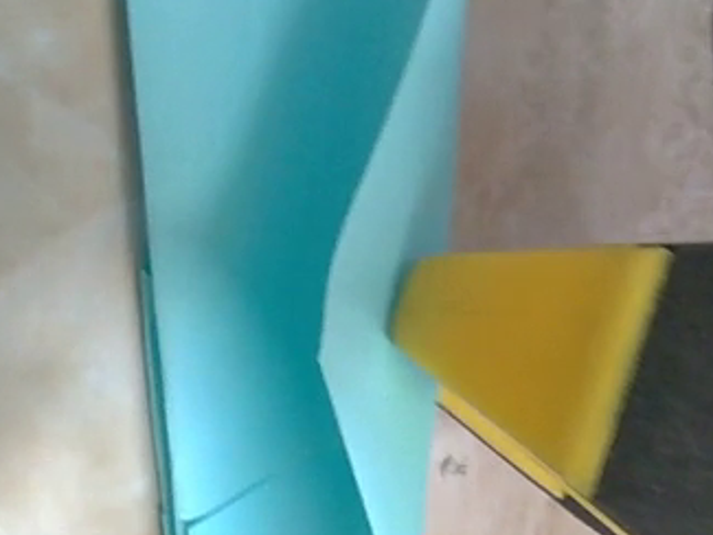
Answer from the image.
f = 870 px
The camera's distance to the point at (378,108) is greater than its distance to the plane at (251,126) by 24 mm.
The camera's distance to the point at (562,93) is greater than its distance to the point at (174,148) by 113 mm.
The depth of the point at (670,314) is 113 mm.
In camera coordinates, the point at (433,345) has a depth of 129 mm.
The real-world distance between the plane at (251,126) and the point at (582,397) is approximately 69 mm.
The range from the camera to the point at (77,522) is 123 mm.
